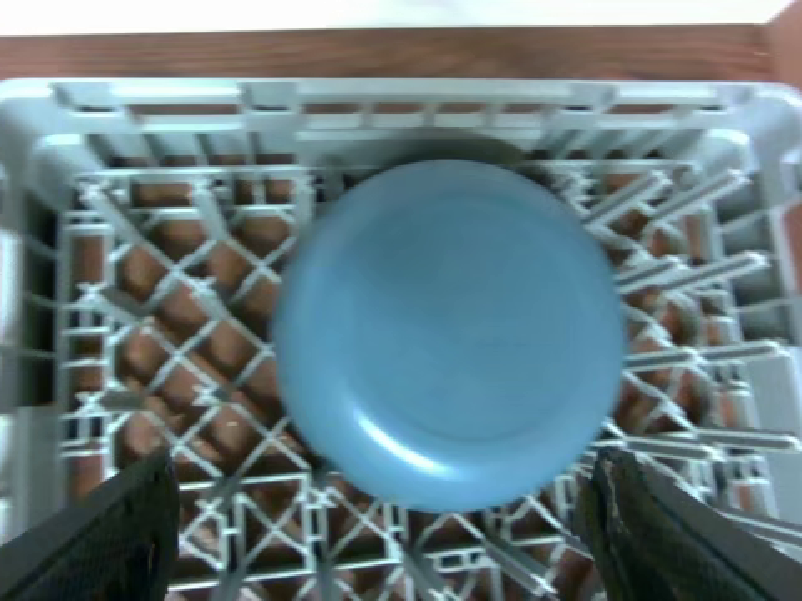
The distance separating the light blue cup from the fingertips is 6.8 in.
